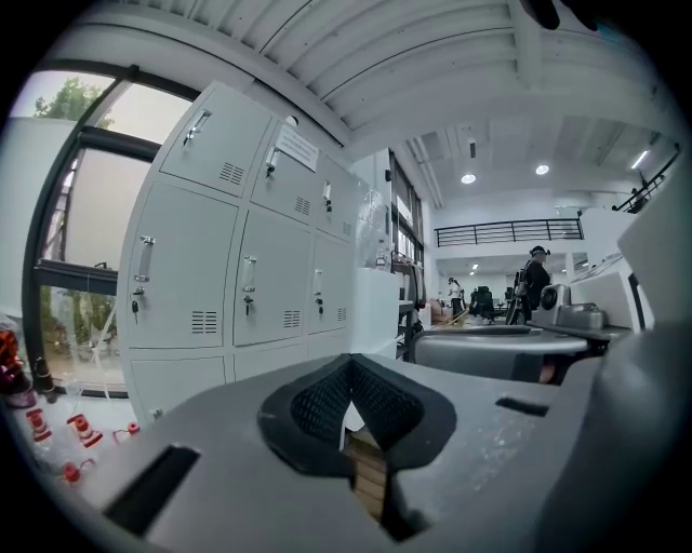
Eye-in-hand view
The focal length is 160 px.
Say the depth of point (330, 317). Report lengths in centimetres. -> Approx. 73.6 cm
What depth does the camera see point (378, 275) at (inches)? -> Approx. 38.5 in
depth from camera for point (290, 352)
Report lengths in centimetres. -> Approx. 56.1 cm
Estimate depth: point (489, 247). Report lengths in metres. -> Approx. 4.744 m
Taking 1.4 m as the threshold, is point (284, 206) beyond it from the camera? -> No
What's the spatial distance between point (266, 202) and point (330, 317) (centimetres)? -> Approx. 54.1 cm
